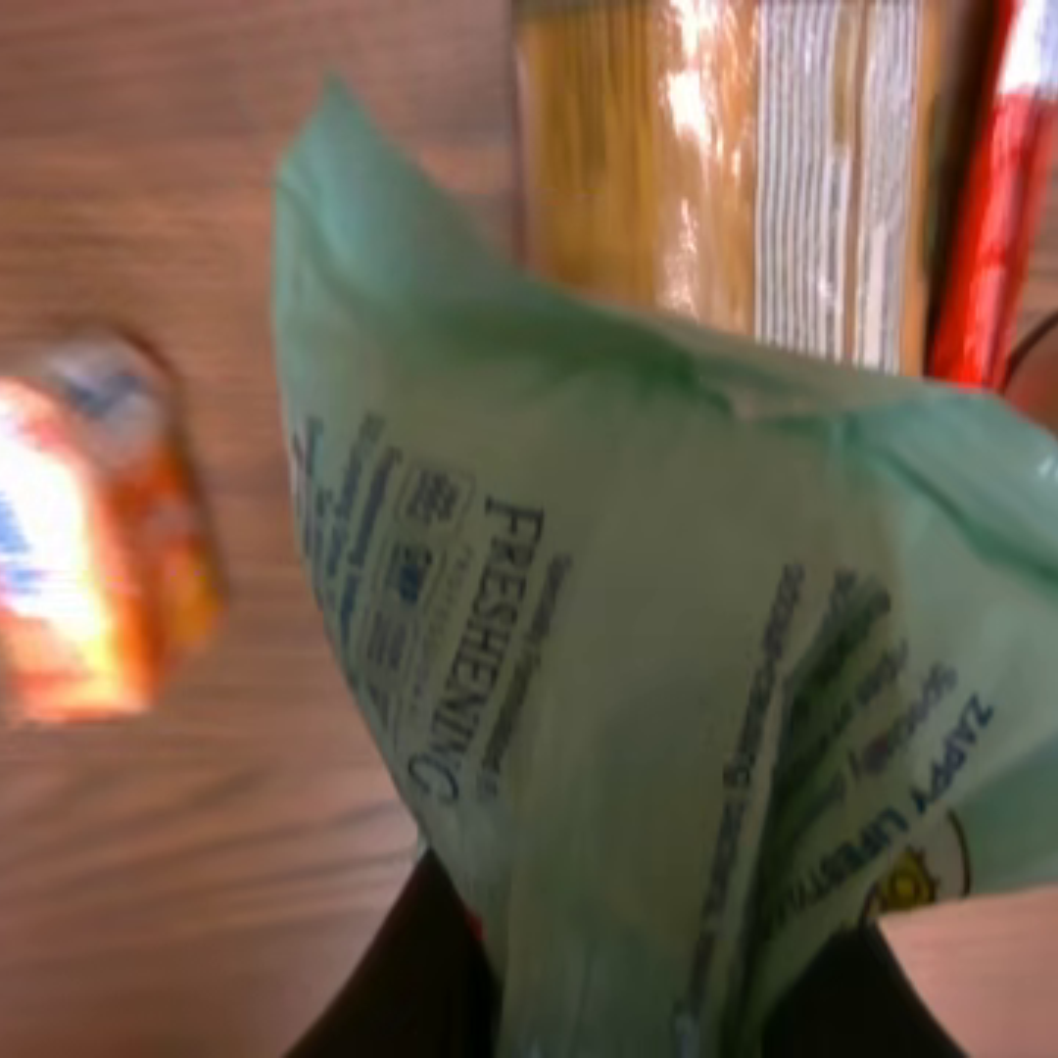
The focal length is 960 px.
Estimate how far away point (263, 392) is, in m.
0.231
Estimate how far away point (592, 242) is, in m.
0.188
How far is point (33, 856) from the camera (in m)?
0.285
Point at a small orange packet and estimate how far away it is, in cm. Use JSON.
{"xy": [48, 442], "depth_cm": 18.5}
